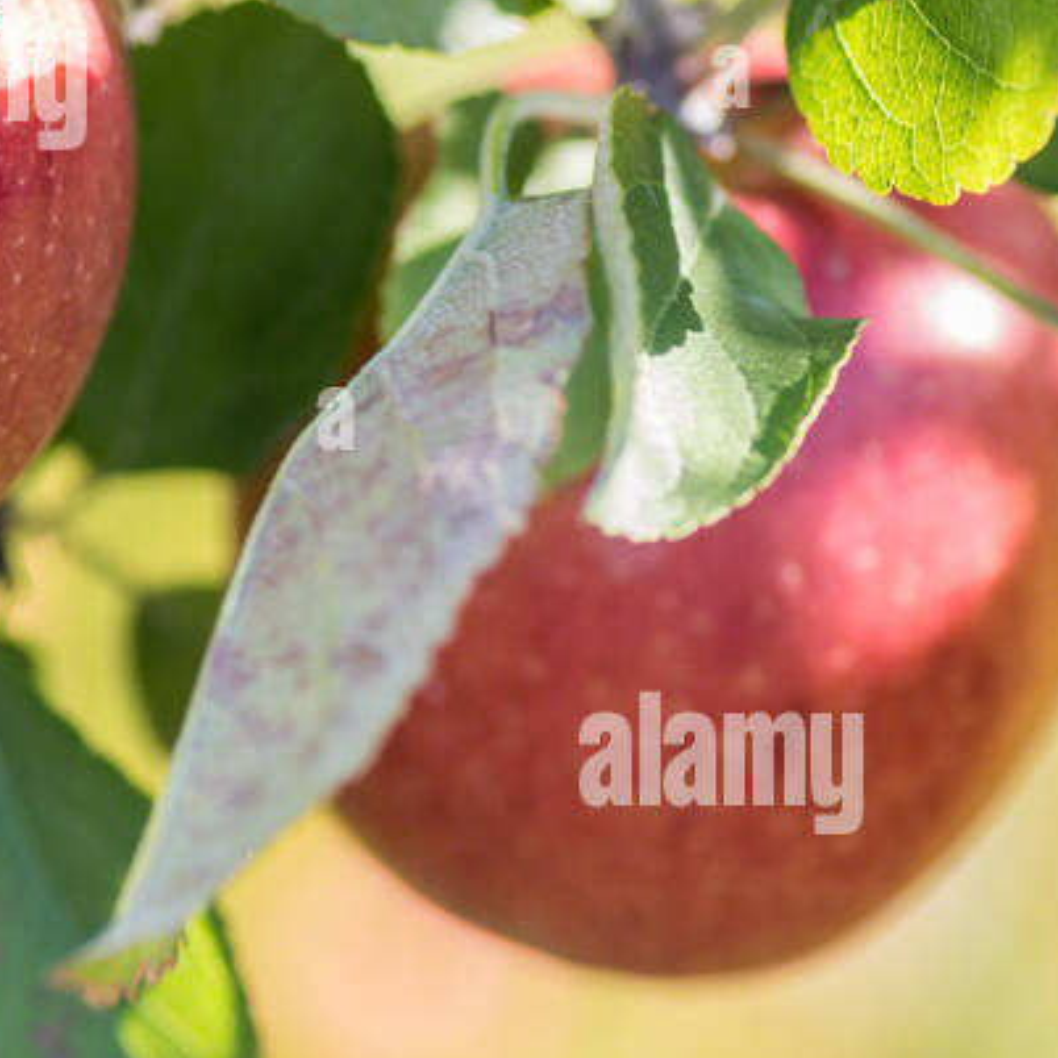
- What's the distance from my viewpoint to the green leaf at pixel (369, 559)?
A: 21.7 cm
B: 32.1 cm
C: 14.7 cm
- B
- What's the biggest dimension of the green leaf at pixel (369, 559)?
A: 4.2 cm
B: 6.6 cm
C: 10.4 cm
- B
